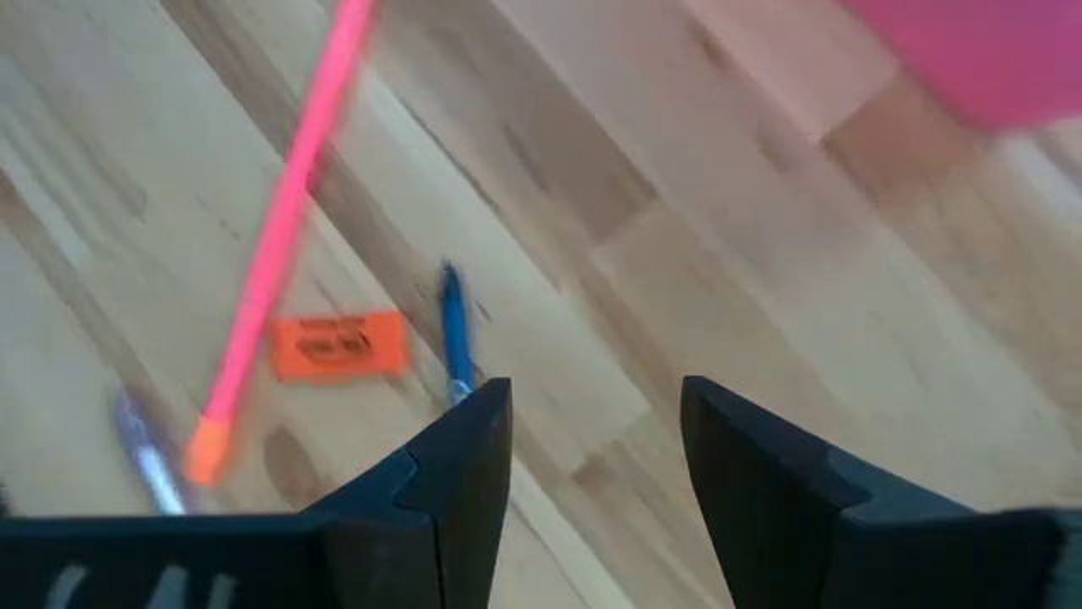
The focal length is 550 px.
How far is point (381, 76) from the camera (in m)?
0.19
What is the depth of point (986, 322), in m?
0.16
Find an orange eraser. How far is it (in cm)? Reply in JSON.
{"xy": [328, 349], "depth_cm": 18.1}
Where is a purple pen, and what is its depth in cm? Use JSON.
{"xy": [166, 489], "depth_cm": 19.2}
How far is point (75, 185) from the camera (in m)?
0.20
